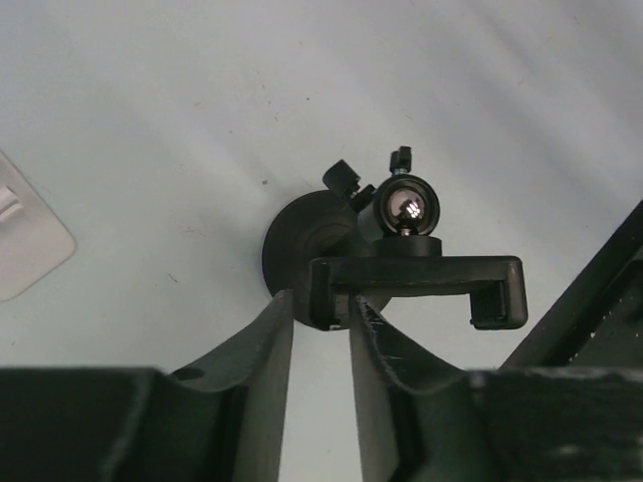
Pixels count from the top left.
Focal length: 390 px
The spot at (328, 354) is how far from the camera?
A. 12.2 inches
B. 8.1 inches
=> A.
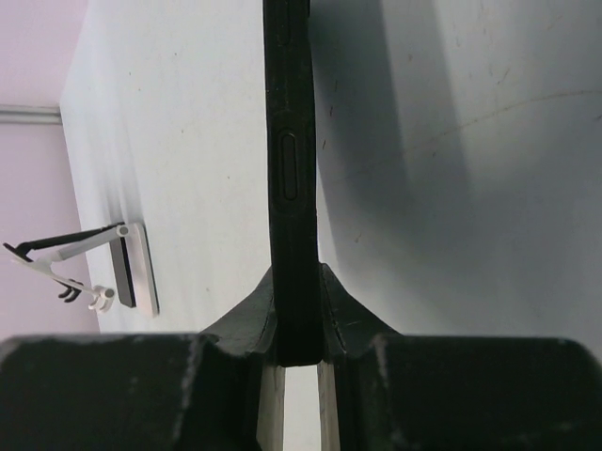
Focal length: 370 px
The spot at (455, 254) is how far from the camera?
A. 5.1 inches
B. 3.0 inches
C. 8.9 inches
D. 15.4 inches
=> A.
